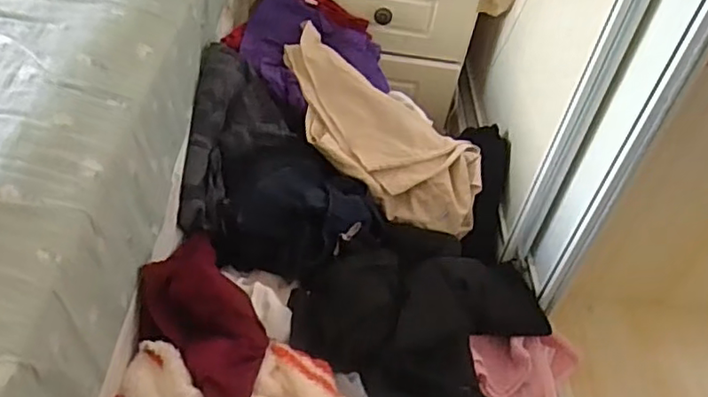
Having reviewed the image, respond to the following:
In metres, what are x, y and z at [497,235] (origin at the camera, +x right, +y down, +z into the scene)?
(0.261, 0.067, 1.113)

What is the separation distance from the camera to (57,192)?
21.95 inches

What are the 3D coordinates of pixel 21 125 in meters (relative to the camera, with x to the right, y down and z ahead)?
(-0.325, -0.072, 0.598)

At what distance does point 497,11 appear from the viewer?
1.24 meters

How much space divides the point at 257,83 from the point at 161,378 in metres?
0.54

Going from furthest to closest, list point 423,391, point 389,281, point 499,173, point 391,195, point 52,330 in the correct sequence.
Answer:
point 499,173 → point 391,195 → point 389,281 → point 423,391 → point 52,330

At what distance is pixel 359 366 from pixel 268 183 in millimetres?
330

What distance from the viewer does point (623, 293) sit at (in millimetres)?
1006

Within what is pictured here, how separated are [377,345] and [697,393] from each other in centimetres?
60.8

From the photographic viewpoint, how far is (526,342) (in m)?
0.93

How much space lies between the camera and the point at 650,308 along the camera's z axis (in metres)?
1.01

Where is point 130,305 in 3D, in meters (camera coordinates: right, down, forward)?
(-0.247, 0.118, 0.677)

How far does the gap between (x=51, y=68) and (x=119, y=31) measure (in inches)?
4.56

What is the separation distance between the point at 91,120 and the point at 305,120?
0.43 meters

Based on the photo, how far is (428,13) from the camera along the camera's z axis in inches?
47.96

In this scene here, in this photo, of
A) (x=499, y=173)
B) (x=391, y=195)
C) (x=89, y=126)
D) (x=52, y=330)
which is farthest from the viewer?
(x=499, y=173)

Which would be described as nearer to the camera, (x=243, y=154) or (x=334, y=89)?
(x=243, y=154)

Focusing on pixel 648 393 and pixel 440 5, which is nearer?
pixel 648 393

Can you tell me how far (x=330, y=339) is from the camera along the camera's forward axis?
717 millimetres

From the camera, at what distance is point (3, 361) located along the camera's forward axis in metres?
0.44

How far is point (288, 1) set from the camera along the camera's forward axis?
1.16 meters

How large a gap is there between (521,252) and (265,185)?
0.44 meters

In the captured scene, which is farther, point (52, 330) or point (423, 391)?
point (423, 391)
